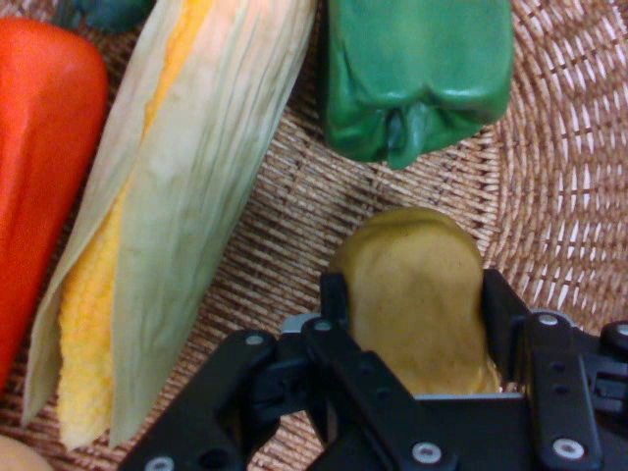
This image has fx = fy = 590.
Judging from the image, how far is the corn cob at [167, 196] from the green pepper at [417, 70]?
0.089 metres or so.
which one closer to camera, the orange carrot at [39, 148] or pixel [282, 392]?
Closer: pixel [282, 392]
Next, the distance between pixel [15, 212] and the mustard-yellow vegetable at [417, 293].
About 0.130 metres, straight-line.
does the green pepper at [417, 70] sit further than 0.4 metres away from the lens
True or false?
false
